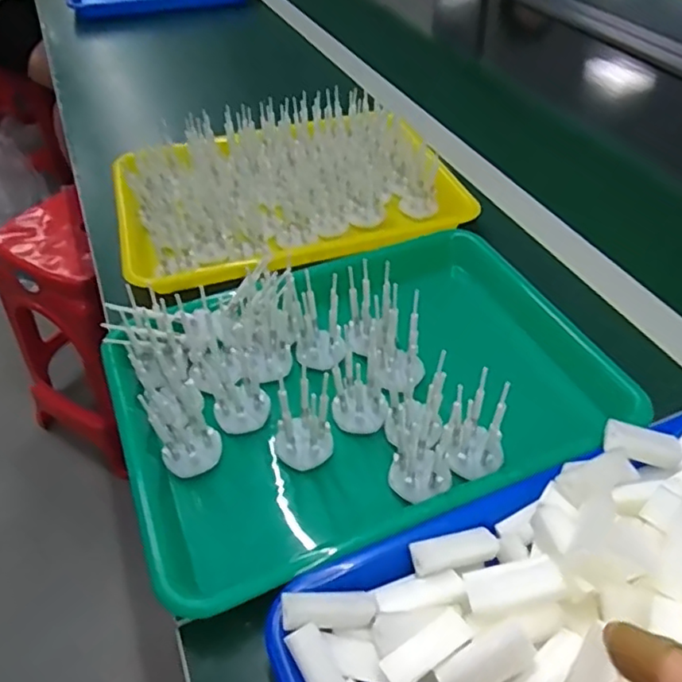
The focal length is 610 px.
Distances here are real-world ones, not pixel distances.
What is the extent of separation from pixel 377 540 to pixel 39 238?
907mm

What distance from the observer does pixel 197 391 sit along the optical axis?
44.7cm

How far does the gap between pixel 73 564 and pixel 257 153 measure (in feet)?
2.930

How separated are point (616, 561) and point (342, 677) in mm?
141

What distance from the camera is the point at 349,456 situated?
1.360ft

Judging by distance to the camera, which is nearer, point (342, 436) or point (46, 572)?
point (342, 436)

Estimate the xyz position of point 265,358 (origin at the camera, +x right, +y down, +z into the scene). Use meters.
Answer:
(-0.056, 0.013, 0.451)

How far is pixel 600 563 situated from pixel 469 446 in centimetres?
12.5

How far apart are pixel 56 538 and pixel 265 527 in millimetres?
949

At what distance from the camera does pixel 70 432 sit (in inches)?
50.62

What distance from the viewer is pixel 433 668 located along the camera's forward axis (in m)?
0.287

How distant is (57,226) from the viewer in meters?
1.045

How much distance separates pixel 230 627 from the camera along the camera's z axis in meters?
0.340

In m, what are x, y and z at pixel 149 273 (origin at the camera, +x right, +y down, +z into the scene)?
(-0.168, -0.060, 0.537)

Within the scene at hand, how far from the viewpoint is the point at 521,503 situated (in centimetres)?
36.0

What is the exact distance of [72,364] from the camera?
51.03 inches

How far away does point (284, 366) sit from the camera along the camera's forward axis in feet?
1.516

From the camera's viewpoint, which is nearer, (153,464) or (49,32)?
(153,464)

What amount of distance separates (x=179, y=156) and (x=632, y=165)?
4.974 feet

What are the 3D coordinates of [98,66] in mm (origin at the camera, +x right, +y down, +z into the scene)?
(-478, -540, 1202)

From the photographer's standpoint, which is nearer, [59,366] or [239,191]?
[239,191]

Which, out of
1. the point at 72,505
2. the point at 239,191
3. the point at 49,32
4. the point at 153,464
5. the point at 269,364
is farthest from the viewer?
the point at 72,505

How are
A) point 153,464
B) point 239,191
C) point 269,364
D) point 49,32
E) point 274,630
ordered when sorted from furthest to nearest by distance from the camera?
point 49,32 → point 239,191 → point 269,364 → point 153,464 → point 274,630
